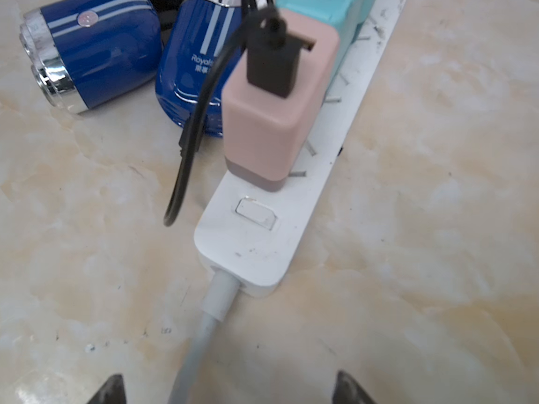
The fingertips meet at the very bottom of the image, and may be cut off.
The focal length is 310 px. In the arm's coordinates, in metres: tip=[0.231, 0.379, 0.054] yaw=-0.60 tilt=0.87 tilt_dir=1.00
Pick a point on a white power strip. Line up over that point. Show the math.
White power strip: at (247, 245)
Where the gripper would land: (233, 387)
Offset right in the picture ≈ 0.006 m
Offset up in the picture ≈ 0.049 m
Picture right, in the arm's axes = (cos(yaw), sin(yaw)) = (cos(-0.60), sin(-0.60)) = (0.825, -0.565)
Picture up, in the arm's axes = (-sin(yaw), cos(yaw)) = (0.565, 0.825)
Move = offset right × picture right + offset up × picture up = 0.006 × (0.825, -0.565) + 0.049 × (0.565, 0.825) = (0.033, 0.037) m
Goal = tip + move = (0.231, 0.379) + (0.033, 0.037) = (0.264, 0.416) m
Distance to move = √(0.033² + 0.037²) = 0.050 m
Lined up to begin with (within 0.02 m)? 0.050 ≥ 0.02, so no
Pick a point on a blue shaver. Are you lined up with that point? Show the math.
Blue shaver: at (193, 74)
Where the gripper would land: (233, 387)
Offset right in the picture ≈ -0.019 m
Offset up in the picture ≈ 0.127 m
Picture right, in the arm's axes = (cos(yaw), sin(yaw)) = (cos(-0.60), sin(-0.60)) = (0.825, -0.565)
Picture up, in the arm's axes = (-sin(yaw), cos(yaw)) = (0.565, 0.825)
Move = offset right × picture right + offset up × picture up = -0.019 × (0.825, -0.565) + 0.127 × (0.565, 0.825) = (0.056, 0.116) m
Goal = tip + move = (0.231, 0.379) + (0.056, 0.116) = (0.287, 0.495) m
Distance to move = √(0.056² + 0.116²) = 0.129 m
Lined up (within 0.02 m)? 0.129 ≥ 0.02, so no
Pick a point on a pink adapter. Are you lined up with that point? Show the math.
Pink adapter: at (269, 109)
Where the gripper would land: (233, 387)
Offset right in the picture ≈ 0.012 m
Offset up in the picture ≈ 0.073 m
Picture right, in the arm's axes = (cos(yaw), sin(yaw)) = (cos(-0.60), sin(-0.60)) = (0.825, -0.565)
Picture up, in the arm's axes = (-sin(yaw), cos(yaw)) = (0.565, 0.825)
Move = offset right × picture right + offset up × picture up = 0.012 × (0.825, -0.565) + 0.073 × (0.565, 0.825) = (0.051, 0.053) m
Goal = tip + move = (0.231, 0.379) + (0.051, 0.053) = (0.282, 0.432) m
Distance to move = √(0.051² + 0.053²) = 0.074 m
Lined up (within 0.02 m)? 0.074 ≥ 0.02, so no
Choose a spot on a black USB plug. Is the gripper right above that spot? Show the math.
Black USB plug: at (274, 62)
Where the gripper would land: (233, 387)
Offset right in the picture ≈ 0.012 m
Offset up in the picture ≈ 0.077 m
Picture right, in the arm's axes = (cos(yaw), sin(yaw)) = (cos(-0.60), sin(-0.60)) = (0.825, -0.565)
Picture up, in the arm's axes = (-sin(yaw), cos(yaw)) = (0.565, 0.825)
Move = offset right × picture right + offset up × picture up = 0.012 × (0.825, -0.565) + 0.077 × (0.565, 0.825) = (0.053, 0.057) m
Goal = tip + move = (0.231, 0.379) + (0.053, 0.057) = (0.284, 0.436) m
Distance to move = √(0.053² + 0.057²) = 0.078 m
Lined up (within 0.02 m)? 0.078 ≥ 0.02, so no
